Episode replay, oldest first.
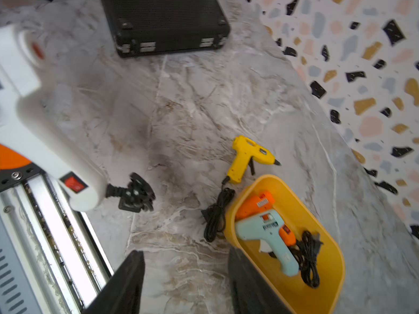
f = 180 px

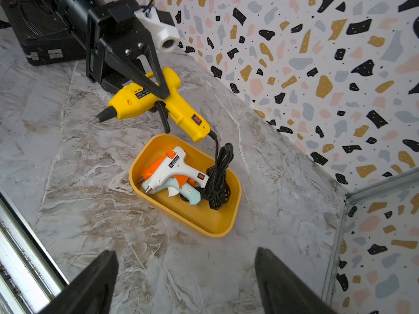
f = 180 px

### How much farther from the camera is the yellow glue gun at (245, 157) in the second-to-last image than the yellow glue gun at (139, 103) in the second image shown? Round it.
21 centimetres.

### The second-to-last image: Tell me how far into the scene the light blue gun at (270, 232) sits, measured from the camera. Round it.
36 centimetres.

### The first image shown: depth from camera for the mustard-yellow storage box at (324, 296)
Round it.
38 centimetres.

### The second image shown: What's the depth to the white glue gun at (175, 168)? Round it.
38 centimetres.

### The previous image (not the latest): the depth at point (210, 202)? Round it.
39 centimetres.

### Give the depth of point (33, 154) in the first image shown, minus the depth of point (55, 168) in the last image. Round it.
-26 centimetres.

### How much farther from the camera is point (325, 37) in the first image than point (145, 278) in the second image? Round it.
23 centimetres.

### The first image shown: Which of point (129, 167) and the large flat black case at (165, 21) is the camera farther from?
The large flat black case at (165, 21).

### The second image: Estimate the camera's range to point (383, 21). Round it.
47 centimetres.

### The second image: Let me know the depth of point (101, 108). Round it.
47 centimetres.

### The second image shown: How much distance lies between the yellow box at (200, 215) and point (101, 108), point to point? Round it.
38 centimetres.

